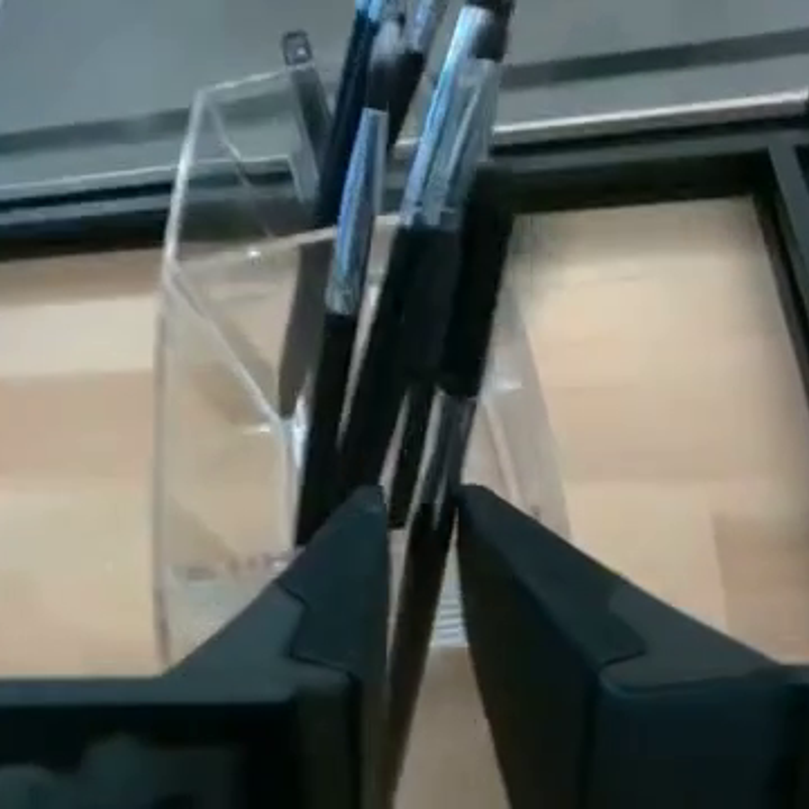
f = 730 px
Aiming the tool tip at the thin dark-handled makeup brush at [356, 268] without moving forward requires 1.2 centimeters to the left and 3.0 centimeters up.
The gripper's remaining advance to be level with the thin dark-handled makeup brush at [356, 268] is 4.1 centimeters.
